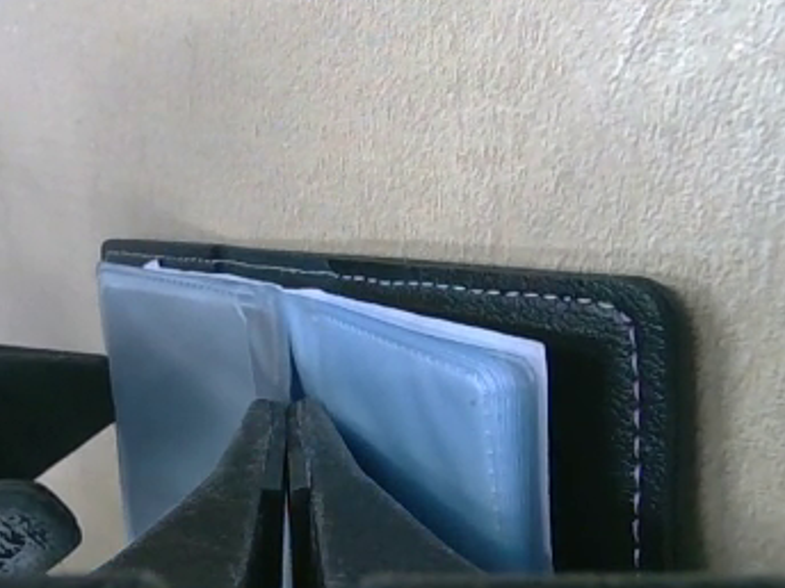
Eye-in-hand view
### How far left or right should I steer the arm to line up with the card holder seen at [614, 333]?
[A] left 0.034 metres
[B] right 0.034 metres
B

